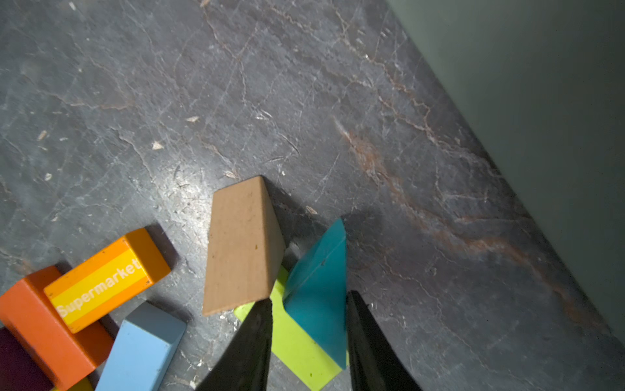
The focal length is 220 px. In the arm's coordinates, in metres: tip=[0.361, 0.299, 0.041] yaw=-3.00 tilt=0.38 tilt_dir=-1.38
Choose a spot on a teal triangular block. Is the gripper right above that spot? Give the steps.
Teal triangular block: at (315, 292)
Where the gripper would land: (308, 314)
Error right in the image ≈ 0.003 m
Error up in the image ≈ 0.011 m
Image right, in the arm's axes = (cos(yaw), sin(yaw)) = (cos(-3.00), sin(-3.00)) = (-0.990, -0.141)
Image up, in the arm's axes = (-sin(yaw), cos(yaw)) = (0.141, -0.990)
Move = error right × image right + error up × image up = 0.003 × (-0.990, -0.141) + 0.011 × (0.141, -0.990) = (-0.001, -0.011) m
Target = tip + move = (0.361, 0.299) + (-0.001, -0.011) = (0.360, 0.288) m
Length of the move = √((-0.001)² + (-0.011)²) = 0.011 m
Lined up (within 0.02 m)? 0.011 < 0.02, so yes
